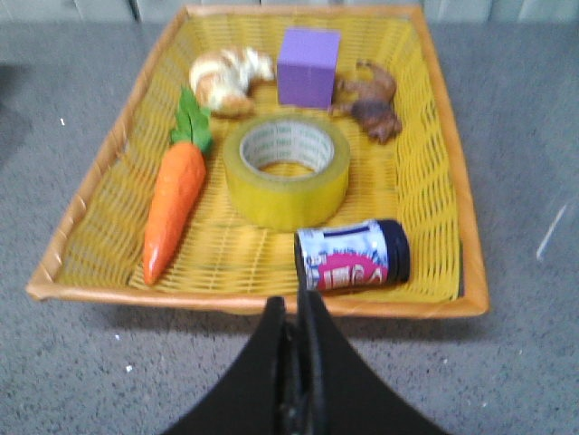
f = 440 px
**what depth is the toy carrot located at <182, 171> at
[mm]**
Estimated at 391 mm.

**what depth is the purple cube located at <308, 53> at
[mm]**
Estimated at 460 mm.

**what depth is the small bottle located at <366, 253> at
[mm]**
Estimated at 313 mm.

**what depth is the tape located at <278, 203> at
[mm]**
Estimated at 356 mm.

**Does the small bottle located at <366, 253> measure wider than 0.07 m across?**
nope

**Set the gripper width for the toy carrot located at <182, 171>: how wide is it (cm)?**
Close to 4 cm.

